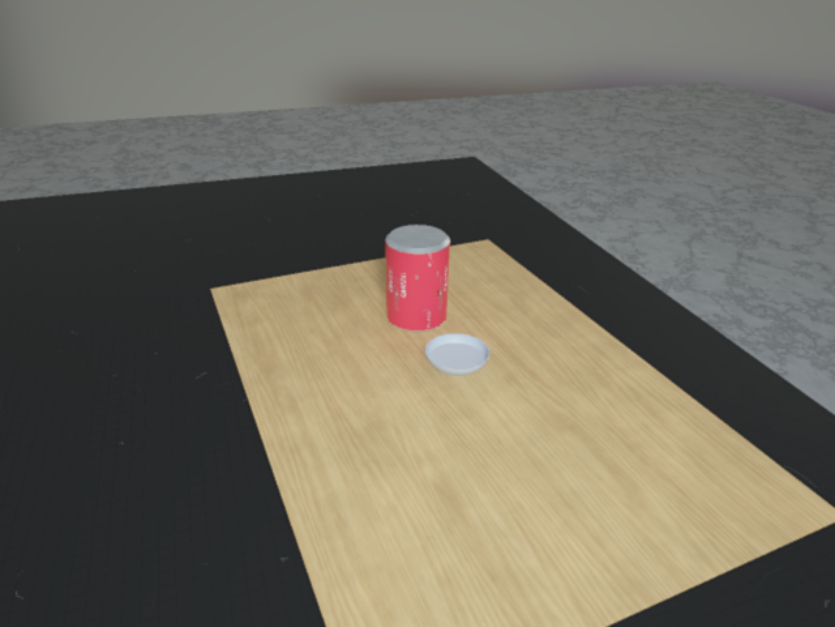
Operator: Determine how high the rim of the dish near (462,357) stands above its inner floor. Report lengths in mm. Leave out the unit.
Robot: 10
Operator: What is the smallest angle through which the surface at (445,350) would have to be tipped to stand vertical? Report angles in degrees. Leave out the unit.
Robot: 88
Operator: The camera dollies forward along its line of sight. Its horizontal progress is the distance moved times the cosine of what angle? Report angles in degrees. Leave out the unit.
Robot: 31
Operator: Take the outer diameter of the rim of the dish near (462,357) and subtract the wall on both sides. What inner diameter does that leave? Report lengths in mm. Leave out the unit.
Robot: 69
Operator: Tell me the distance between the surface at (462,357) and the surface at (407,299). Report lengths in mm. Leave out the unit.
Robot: 92
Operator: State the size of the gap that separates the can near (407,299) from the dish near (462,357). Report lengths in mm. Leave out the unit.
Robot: 27
